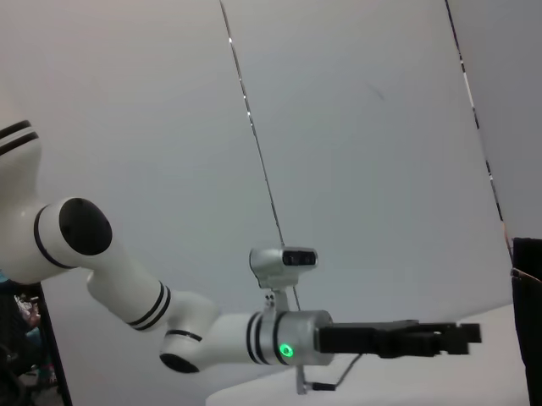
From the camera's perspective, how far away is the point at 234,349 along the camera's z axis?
0.566 m

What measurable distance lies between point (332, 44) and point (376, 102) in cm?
12.8

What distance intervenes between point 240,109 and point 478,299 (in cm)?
55.2

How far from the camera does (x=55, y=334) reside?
2.727 ft

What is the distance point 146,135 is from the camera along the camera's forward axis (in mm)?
856

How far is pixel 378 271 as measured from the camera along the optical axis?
91.9 cm

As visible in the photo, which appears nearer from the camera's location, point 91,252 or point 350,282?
point 91,252

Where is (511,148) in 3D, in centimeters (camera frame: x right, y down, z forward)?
(40.3, -9.6, 89.1)

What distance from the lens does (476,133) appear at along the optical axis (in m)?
0.941

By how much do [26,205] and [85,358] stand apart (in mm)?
431

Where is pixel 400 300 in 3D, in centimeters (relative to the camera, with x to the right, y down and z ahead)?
(22.3, 17.4, 92.6)

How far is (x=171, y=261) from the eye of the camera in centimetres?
86.4

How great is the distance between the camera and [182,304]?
58.8 centimetres

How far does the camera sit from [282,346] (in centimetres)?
54.0

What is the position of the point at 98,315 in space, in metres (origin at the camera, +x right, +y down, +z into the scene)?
(-0.290, 0.183, 0.842)

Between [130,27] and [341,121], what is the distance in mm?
387

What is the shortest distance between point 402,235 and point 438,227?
2.68 inches

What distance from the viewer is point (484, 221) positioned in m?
0.945

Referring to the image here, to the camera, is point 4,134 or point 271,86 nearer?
point 4,134

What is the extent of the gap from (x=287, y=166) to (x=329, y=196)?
0.300ft
